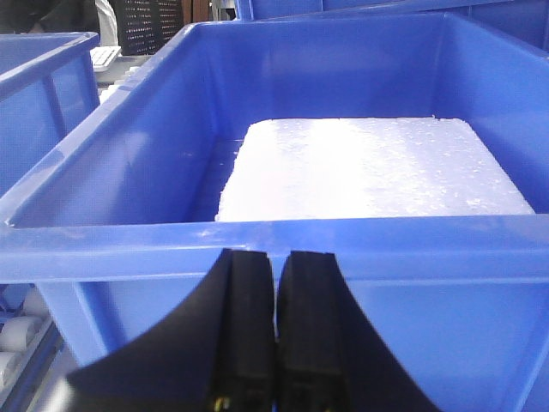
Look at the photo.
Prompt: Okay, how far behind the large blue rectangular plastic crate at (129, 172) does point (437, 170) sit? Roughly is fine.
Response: I'd say 7 centimetres.

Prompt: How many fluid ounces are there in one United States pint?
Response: 16 fluid ounces.

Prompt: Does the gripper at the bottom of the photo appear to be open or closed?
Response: Closed, or very nearly so.

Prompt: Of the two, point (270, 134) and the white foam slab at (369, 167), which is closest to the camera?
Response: The white foam slab at (369, 167) is closer to the camera.

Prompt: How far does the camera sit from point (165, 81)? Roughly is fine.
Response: 40 centimetres from the camera.

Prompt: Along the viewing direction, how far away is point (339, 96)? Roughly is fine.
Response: It's 59 centimetres away.

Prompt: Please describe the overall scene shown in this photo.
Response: A large blue bin with a wide rim fills most of the view, and a flat white slab lies inside it. Parts of other blue bins are visible to the left and behind, and what appear to be pale rollers can be seen at the lower left. A dark gripper extends into the view from the bottom edge.

